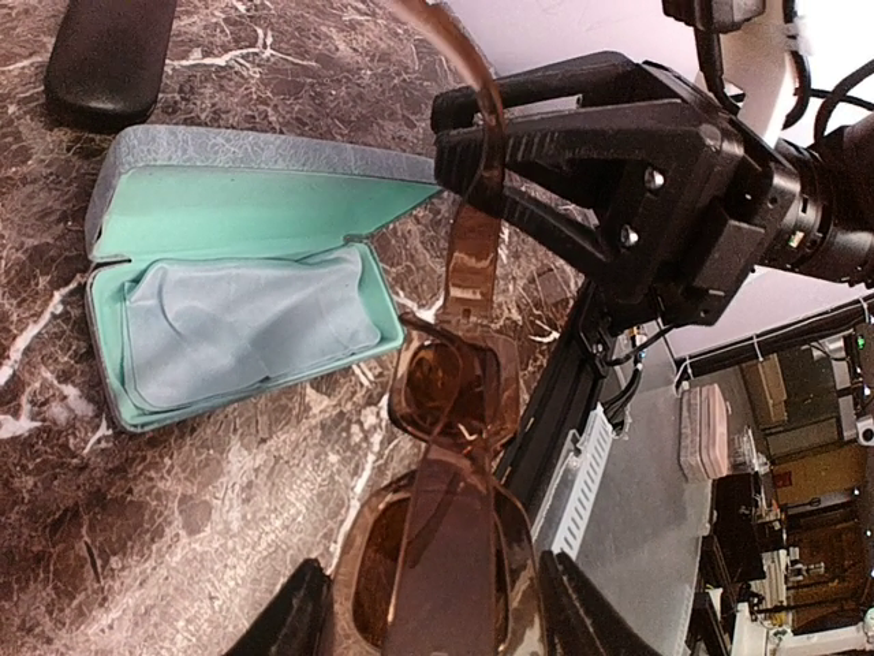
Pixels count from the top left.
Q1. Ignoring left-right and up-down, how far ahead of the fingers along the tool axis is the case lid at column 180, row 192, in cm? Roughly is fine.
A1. 9

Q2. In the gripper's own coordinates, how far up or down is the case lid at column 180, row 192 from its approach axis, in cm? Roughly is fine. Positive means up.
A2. 7

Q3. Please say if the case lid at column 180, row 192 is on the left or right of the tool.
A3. left

